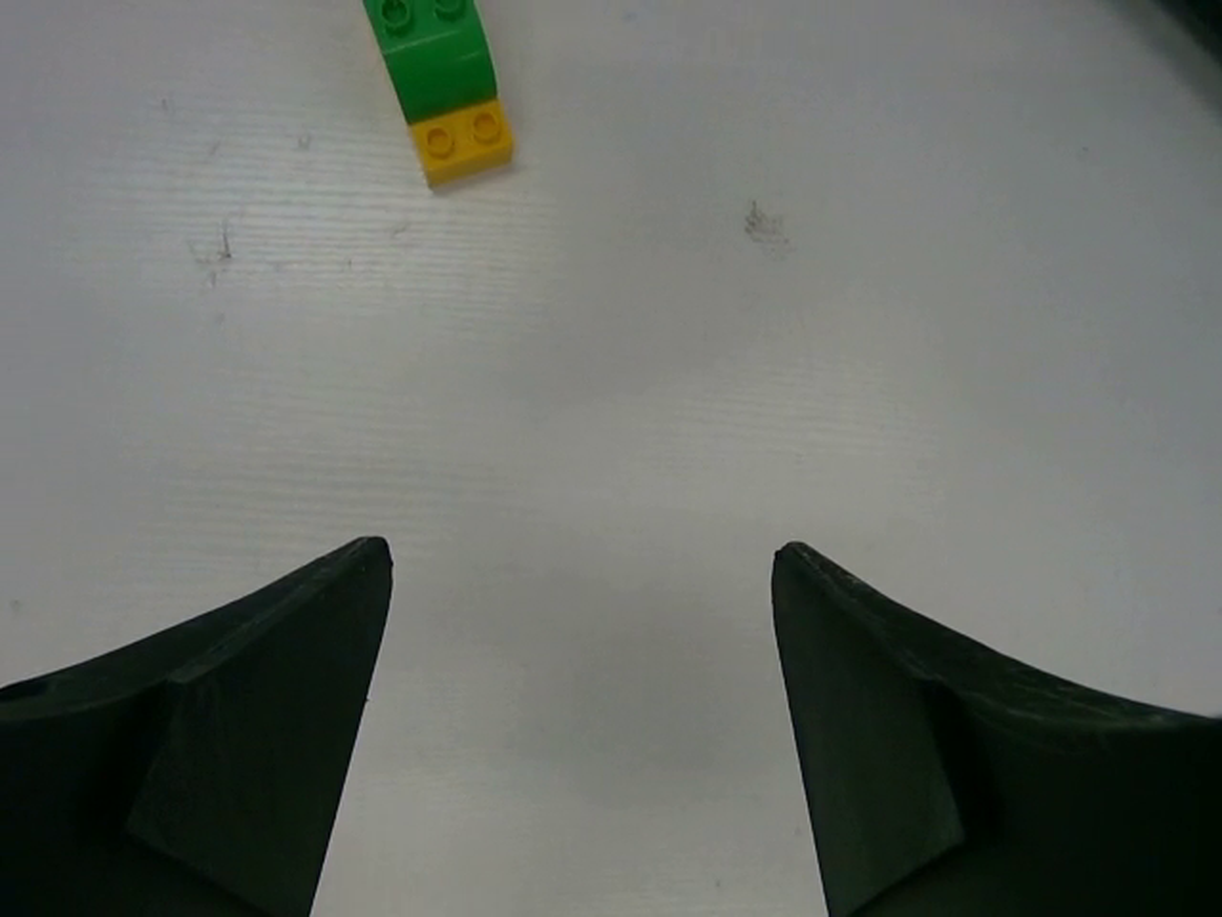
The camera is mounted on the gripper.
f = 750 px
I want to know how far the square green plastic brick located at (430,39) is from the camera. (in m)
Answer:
Approximately 0.222 m
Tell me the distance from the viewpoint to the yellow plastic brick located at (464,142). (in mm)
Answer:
Approximately 245 mm
